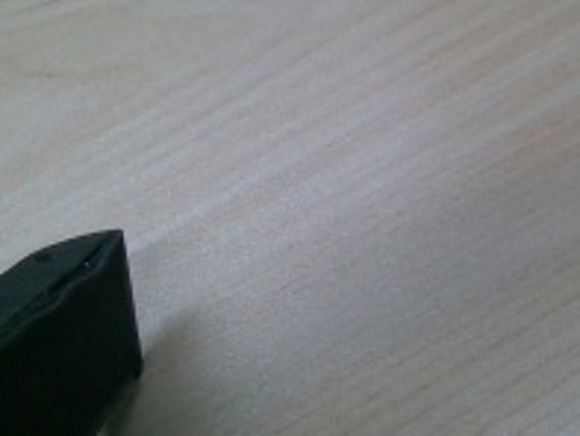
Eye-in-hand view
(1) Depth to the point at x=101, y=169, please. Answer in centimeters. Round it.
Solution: 12
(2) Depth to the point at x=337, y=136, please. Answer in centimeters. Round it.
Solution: 11
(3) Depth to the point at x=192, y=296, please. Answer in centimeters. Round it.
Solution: 11
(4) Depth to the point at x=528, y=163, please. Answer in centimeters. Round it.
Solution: 11
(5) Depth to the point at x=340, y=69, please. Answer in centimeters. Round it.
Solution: 12
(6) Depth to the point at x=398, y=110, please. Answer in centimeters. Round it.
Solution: 12
